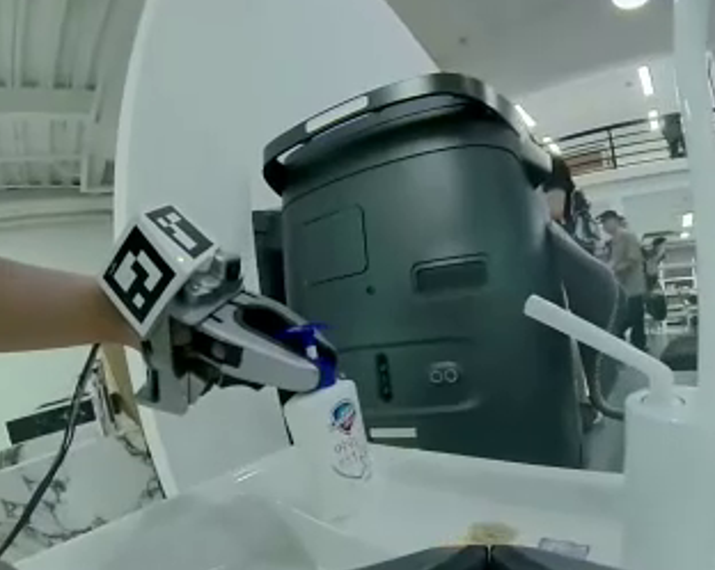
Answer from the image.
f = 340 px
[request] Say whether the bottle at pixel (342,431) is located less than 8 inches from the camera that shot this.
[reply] no
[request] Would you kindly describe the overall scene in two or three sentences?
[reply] An arm with a gripper device reaches in from the left towards a pump bottle on a white surface. A large dark machine or container stands behind it, next to a tall white panel. In the background on the right, people are standing in a bright indoor space with ceiling lights and a railing.
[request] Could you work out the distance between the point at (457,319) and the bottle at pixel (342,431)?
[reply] 12.5 inches
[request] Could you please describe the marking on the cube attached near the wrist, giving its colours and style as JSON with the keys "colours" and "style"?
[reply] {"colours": ["black", "white"], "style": "square fiducial-style marker pattern"}
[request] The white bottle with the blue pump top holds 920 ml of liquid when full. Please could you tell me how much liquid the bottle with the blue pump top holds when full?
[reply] 920 ml
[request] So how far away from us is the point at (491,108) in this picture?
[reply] 21.7 inches
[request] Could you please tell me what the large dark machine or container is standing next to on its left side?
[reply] It is standing next to a tall white panel.
